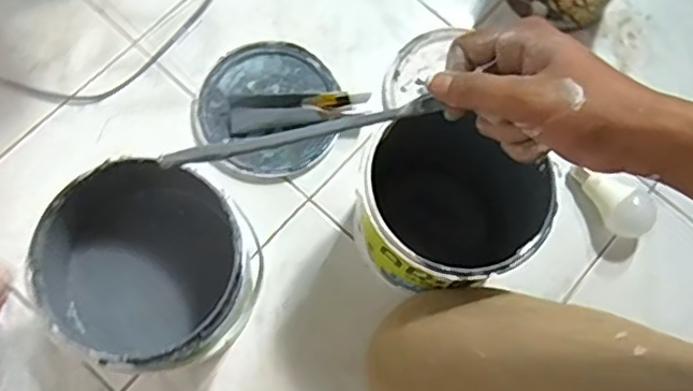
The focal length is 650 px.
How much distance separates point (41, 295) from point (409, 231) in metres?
0.413

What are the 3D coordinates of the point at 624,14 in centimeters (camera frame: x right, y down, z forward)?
(38.9, -25.3, 90.9)

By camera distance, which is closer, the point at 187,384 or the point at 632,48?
the point at 187,384

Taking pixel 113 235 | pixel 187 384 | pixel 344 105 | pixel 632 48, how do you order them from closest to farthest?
pixel 113 235, pixel 187 384, pixel 344 105, pixel 632 48

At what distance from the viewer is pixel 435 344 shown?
0.590 metres

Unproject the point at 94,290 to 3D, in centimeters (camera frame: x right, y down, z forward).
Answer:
(-25.1, 9.5, 65.0)

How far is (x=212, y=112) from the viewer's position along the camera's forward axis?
2.689ft

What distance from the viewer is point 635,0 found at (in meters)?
0.909

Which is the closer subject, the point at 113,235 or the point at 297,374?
the point at 113,235

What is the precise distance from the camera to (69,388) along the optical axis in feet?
2.344

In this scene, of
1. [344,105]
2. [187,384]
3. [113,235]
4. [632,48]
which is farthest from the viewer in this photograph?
[632,48]

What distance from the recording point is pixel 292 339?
74.4cm

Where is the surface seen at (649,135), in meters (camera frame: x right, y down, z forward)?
(0.174, -0.034, 0.375)

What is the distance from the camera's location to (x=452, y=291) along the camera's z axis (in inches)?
26.05

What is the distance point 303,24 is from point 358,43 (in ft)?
0.260

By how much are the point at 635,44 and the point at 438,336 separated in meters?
0.554

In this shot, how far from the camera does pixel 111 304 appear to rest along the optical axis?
65.3 centimetres

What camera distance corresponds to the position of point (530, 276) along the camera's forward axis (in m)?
0.777

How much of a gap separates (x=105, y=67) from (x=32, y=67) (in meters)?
0.096

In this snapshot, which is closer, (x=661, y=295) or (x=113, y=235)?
(x=113, y=235)

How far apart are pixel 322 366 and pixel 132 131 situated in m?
0.369

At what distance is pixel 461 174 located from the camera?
782 mm

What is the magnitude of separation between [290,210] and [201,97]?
7.45 inches
